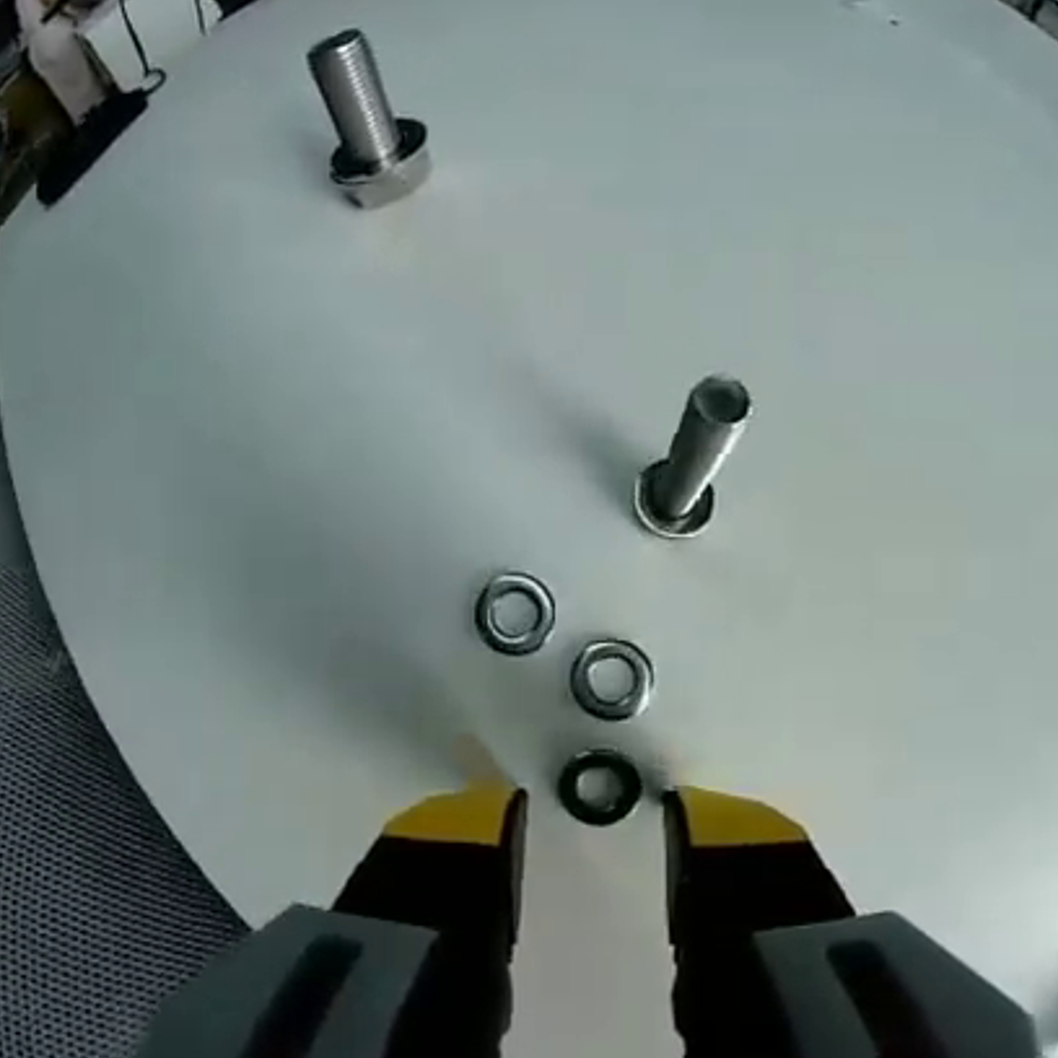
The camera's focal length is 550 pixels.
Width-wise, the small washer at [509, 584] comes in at 0.7 inches.
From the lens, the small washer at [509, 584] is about 5.2 inches away.
